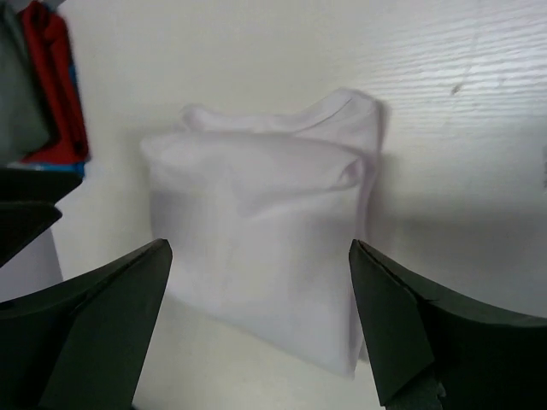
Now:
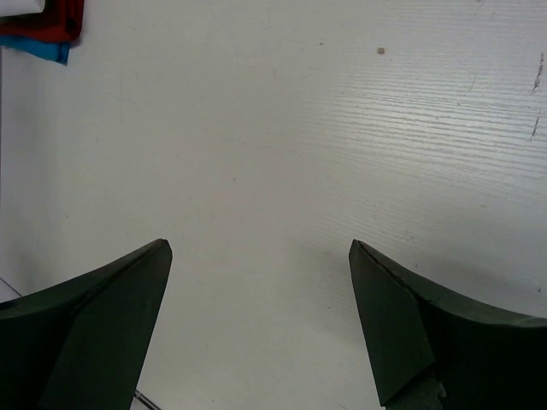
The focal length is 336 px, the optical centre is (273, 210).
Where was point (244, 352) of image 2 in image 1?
out of view
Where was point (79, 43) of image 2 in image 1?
[89, 160]
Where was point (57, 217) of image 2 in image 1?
hidden
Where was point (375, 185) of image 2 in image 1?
hidden
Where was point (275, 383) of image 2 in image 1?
out of view
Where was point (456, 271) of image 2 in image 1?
hidden
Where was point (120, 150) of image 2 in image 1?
hidden
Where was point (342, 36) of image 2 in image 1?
[315, 142]
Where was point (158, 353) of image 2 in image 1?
out of view
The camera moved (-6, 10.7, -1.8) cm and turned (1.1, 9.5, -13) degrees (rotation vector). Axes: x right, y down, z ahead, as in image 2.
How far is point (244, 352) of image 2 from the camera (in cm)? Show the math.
In image 1: out of view, so can't triangulate
Depth by eye ≈ 37.7 cm
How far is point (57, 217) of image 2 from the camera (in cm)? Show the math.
In image 1: hidden, so can't triangulate
Depth by eye ≈ 56.4 cm
